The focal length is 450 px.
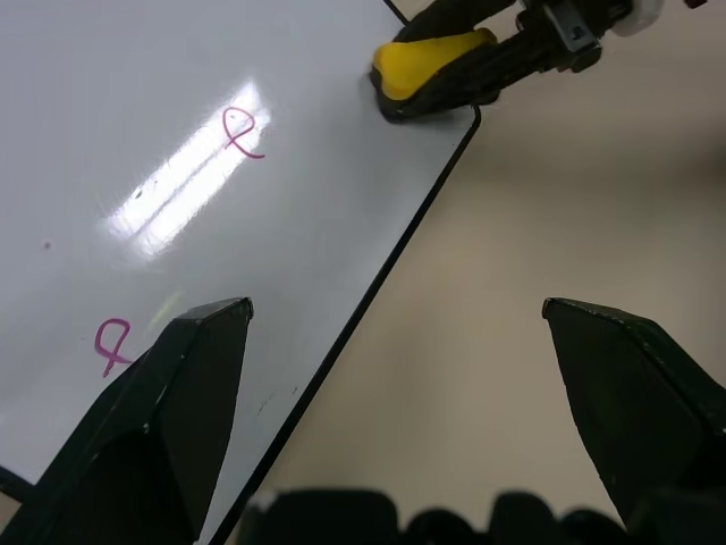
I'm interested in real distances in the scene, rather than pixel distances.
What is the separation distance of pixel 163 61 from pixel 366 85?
0.324ft

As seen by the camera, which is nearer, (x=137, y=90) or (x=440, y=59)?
(x=137, y=90)

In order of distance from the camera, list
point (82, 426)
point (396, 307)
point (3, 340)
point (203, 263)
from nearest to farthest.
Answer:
point (82, 426) < point (3, 340) < point (203, 263) < point (396, 307)

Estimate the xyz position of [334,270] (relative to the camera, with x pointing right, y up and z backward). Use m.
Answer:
(-0.013, 0.002, -0.197)

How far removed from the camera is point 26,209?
143mm

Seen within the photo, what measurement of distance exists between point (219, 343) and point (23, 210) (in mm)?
108

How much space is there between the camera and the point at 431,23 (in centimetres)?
22.1

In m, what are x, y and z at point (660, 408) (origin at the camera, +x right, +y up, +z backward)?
(0.044, -0.020, -0.066)

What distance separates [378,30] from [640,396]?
9.29 inches

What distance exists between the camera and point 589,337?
86mm

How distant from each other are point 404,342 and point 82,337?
125mm

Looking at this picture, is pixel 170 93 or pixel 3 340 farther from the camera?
pixel 170 93

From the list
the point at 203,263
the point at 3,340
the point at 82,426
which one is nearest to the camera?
the point at 82,426

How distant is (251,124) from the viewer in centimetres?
19.2

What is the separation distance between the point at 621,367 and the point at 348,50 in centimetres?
21.0

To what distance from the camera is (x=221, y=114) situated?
18.6cm

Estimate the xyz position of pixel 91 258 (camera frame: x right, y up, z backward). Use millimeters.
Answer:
(-91, 6, -149)

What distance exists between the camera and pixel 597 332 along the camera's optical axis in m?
0.083

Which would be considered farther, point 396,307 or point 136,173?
point 396,307

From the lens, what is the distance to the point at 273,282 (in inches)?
7.15

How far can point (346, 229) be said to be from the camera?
0.205 m

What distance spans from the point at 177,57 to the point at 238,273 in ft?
0.305

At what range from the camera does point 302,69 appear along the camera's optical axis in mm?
213
